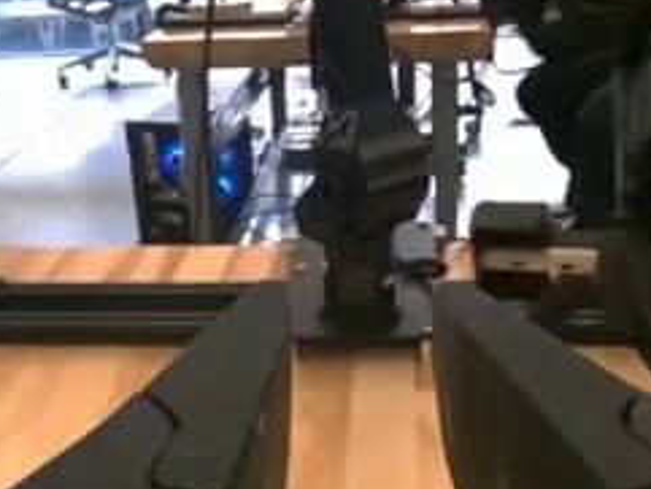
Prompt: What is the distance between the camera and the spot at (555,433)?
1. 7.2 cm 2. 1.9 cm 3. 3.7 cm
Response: 1

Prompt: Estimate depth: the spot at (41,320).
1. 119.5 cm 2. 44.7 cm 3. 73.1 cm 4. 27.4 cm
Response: 3

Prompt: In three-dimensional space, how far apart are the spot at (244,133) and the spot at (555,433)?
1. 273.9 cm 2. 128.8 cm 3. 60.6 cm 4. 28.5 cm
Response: 1

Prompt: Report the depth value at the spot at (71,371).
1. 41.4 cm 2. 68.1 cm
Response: 2

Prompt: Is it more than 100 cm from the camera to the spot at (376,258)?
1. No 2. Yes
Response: 1

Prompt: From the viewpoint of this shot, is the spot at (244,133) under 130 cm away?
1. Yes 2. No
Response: 2

